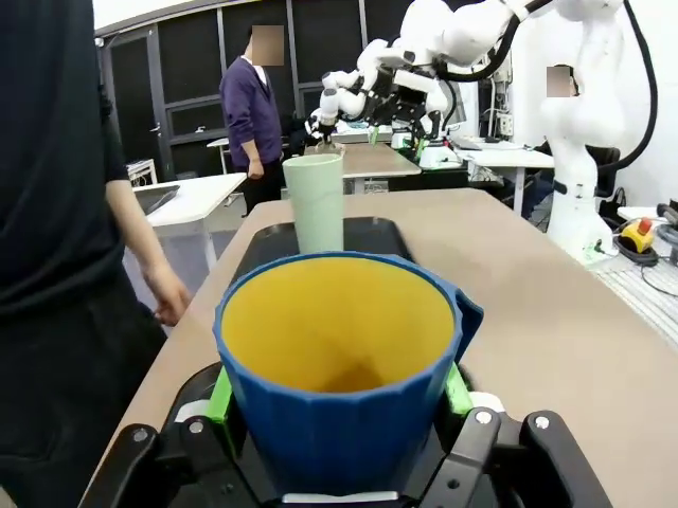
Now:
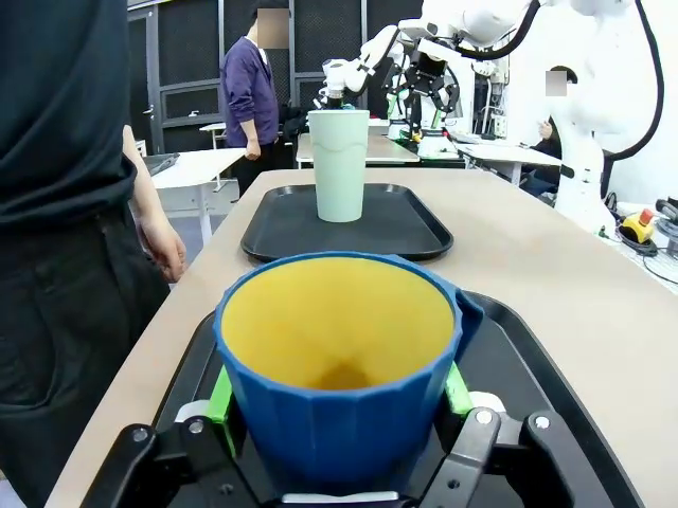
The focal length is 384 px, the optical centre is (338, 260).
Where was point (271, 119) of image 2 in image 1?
[273, 136]
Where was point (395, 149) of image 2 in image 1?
[397, 161]
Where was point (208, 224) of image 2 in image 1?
[212, 252]
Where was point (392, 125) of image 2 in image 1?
[395, 134]
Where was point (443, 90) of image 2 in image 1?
[425, 117]
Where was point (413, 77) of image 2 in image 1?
[394, 107]
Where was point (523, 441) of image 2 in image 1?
on the gripper
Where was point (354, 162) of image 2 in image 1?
[330, 209]
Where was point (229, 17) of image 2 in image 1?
[229, 31]
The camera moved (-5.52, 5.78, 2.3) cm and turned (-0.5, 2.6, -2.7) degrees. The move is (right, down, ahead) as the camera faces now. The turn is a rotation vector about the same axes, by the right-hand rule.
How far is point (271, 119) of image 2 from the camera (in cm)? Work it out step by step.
Same point in image 1: (273, 136)
Lens distortion: too large to triangulate
Depth by eye: about 212.5 cm
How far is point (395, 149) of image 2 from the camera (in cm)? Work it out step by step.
Same point in image 1: (397, 161)
Lens distortion: small
Without the rotation = (397, 161) rotated by (0.5, -2.6, 2.7) degrees = (384, 161)
Parallax in y = 161 - 149 = 12 px
Pixels from centre = 161 - 260 = -99 px
Depth = (focal length * move down - pixels from centre * move ahead) / parallax = (384 * 5.78 - (-99) * 2.3) / 12 = (2219.52 - (-227.7)) / 12 = 2447.22 / 12 = 203.9 cm
